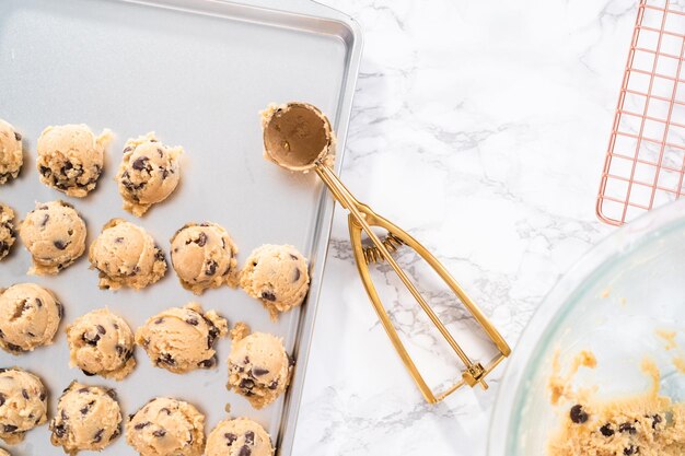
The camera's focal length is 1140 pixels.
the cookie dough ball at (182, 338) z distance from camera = 608 millimeters.
